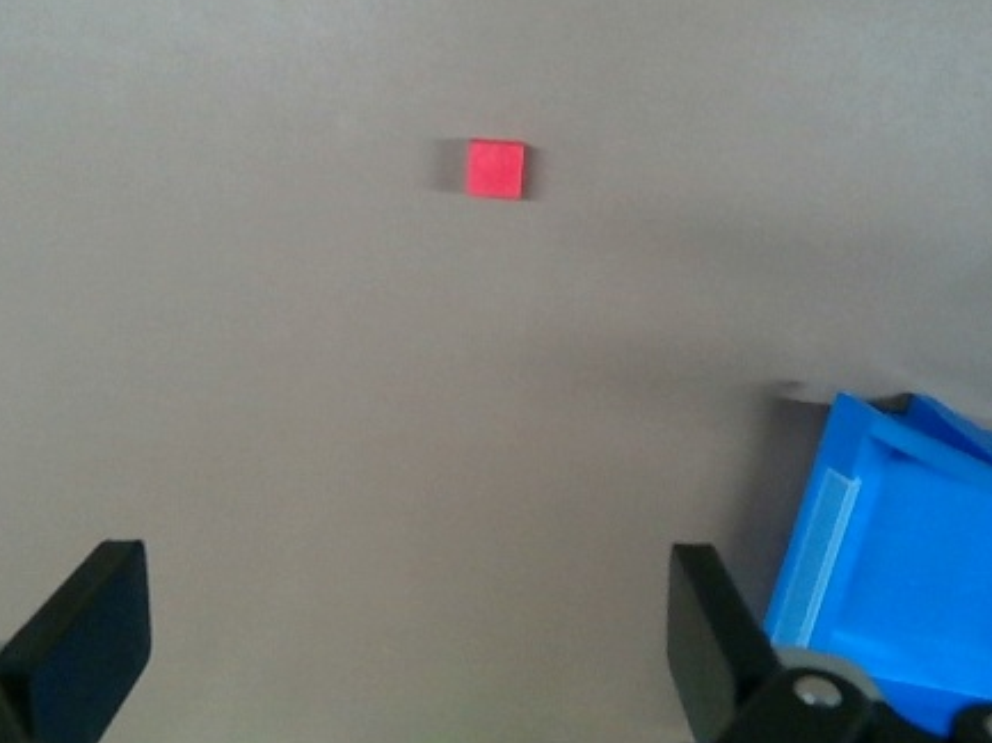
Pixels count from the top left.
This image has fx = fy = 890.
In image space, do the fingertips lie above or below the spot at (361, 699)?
Above.
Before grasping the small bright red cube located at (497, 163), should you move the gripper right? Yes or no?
Yes.
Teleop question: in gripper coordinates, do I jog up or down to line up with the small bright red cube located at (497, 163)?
up
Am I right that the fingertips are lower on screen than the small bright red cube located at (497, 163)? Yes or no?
Yes.
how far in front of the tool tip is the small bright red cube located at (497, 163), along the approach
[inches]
16.6
